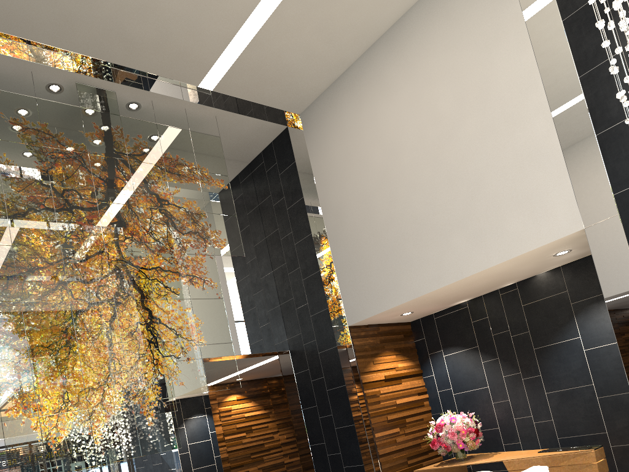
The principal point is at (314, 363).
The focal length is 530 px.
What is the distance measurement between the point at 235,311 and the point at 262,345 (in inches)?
25.3

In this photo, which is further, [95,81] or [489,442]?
[489,442]

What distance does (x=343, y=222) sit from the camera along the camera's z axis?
710 cm

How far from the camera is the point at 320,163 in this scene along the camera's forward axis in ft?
24.1

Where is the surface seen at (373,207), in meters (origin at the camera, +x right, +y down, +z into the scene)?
(0.74, -1.96, 6.67)

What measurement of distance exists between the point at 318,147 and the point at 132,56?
2.58 meters

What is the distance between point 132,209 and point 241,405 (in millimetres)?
5509

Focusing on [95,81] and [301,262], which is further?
[301,262]

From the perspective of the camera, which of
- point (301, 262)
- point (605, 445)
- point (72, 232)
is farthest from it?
point (301, 262)

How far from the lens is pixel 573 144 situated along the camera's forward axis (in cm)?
480

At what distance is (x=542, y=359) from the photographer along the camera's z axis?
6522 millimetres

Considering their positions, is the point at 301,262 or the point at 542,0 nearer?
the point at 542,0

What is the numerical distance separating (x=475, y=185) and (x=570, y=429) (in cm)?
310

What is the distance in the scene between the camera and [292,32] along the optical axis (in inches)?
235

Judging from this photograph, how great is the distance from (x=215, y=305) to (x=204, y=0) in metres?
3.15

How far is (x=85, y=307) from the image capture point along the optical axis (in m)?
5.49

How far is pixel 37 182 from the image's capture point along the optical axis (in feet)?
17.9

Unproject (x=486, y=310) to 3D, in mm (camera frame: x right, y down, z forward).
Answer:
(2284, -700, 7047)

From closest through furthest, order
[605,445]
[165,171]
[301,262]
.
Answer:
1. [605,445]
2. [165,171]
3. [301,262]

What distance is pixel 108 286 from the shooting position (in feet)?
18.7

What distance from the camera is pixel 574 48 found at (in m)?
4.72

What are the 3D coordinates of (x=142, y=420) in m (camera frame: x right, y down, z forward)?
(-1.82, 0.60, 5.59)

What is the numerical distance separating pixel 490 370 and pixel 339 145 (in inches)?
142
